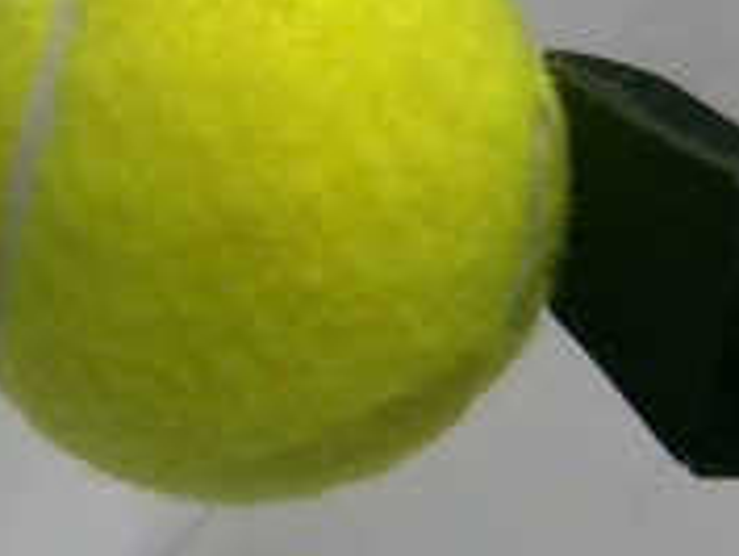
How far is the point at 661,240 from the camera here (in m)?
0.09

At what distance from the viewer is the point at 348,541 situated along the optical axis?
25.3 centimetres

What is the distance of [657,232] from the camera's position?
9.1 cm

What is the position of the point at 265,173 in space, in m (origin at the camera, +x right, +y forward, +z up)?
(-0.008, 0.072, 0.008)

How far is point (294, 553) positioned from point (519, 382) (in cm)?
10.0

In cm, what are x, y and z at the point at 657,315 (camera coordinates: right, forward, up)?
(2.6, 9.2, -0.3)

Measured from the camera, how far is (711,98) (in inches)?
17.59

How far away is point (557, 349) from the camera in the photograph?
322mm

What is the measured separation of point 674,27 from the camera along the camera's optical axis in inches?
18.75

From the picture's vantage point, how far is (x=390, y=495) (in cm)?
26.6

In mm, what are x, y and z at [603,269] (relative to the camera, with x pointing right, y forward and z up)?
(23, 99, 1)

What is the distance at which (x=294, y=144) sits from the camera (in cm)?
7.2

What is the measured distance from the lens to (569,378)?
317 millimetres
